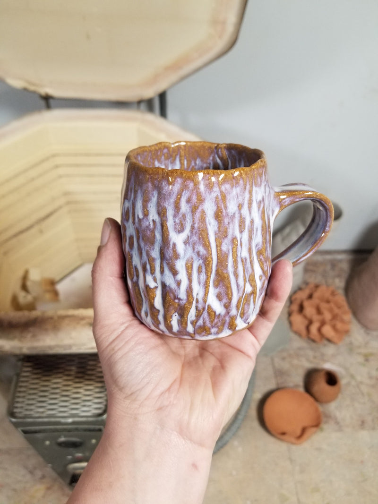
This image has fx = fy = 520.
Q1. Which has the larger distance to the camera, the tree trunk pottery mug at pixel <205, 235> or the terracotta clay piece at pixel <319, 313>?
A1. Between the tree trunk pottery mug at pixel <205, 235> and the terracotta clay piece at pixel <319, 313>, the greater distance from the camera belongs to the terracotta clay piece.

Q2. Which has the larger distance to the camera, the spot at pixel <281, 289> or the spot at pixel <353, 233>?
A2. Between the spot at pixel <281, 289> and the spot at pixel <353, 233>, the greater distance from the camera belongs to the spot at pixel <353, 233>.

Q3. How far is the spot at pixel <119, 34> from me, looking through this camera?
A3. The spot at pixel <119, 34> has a depth from the camera of 0.540 m.

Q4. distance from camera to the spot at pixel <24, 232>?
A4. The distance from the camera to the spot at pixel <24, 232> is 0.617 m.

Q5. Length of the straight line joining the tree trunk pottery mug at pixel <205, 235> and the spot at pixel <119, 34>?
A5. The segment joining the tree trunk pottery mug at pixel <205, 235> and the spot at pixel <119, 34> has a length of 0.307 m.

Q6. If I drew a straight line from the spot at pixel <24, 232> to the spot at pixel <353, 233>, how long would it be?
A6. The spot at pixel <353, 233> lies at a distance from the spot at pixel <24, 232> of about 0.479 m.

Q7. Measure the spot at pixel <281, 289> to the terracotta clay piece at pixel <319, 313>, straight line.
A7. A straight line from the spot at pixel <281, 289> to the terracotta clay piece at pixel <319, 313> would be 0.343 m long.

